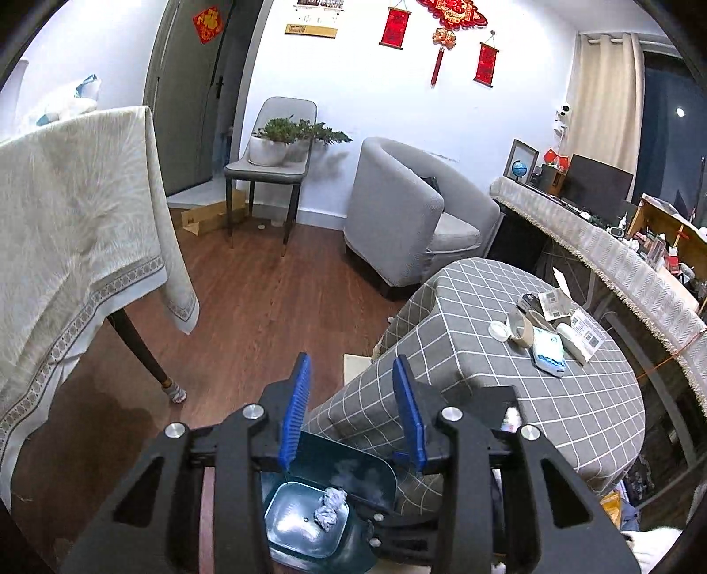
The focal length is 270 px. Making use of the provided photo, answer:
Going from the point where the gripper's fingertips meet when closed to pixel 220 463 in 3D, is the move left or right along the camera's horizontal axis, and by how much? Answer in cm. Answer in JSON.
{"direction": "left", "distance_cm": 3.2}

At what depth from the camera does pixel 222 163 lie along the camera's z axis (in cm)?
236.9

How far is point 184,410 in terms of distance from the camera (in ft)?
1.97

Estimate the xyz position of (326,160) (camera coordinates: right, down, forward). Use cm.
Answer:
(-15.4, -82.0, 154.0)

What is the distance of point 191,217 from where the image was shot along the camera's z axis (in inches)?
56.18

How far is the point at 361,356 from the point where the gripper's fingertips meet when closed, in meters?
0.83

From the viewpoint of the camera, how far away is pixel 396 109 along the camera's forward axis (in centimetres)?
135.0

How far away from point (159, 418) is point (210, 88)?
2543mm

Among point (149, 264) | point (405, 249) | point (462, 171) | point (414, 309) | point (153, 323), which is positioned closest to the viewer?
point (149, 264)

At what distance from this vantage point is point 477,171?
156.8 cm

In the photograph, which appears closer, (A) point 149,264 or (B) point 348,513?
(A) point 149,264

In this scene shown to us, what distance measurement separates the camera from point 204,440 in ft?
0.20

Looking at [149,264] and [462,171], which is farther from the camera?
[462,171]

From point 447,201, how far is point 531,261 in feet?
2.74

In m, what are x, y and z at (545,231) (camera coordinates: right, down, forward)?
(1.024, -0.326, 1.143)

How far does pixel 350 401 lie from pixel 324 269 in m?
1.02

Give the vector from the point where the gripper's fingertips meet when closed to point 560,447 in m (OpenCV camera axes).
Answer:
(0.210, 0.121, 0.047)

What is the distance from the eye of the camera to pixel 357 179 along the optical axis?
4.016ft

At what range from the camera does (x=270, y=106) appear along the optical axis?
4.145 ft

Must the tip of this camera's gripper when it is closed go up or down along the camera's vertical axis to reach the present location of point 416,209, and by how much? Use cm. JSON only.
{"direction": "up", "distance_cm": 34.8}

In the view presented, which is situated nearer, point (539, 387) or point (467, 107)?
point (539, 387)

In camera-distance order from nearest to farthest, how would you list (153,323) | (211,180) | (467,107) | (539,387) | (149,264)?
(539,387) < (149,264) < (153,323) < (467,107) < (211,180)

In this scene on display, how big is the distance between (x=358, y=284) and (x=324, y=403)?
89.1 centimetres

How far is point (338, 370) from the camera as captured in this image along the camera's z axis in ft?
2.85

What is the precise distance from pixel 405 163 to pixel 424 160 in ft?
0.42

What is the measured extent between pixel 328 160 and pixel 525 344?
158.3cm

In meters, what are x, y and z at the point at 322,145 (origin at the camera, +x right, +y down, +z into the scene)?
(-0.179, -0.898, 1.484)
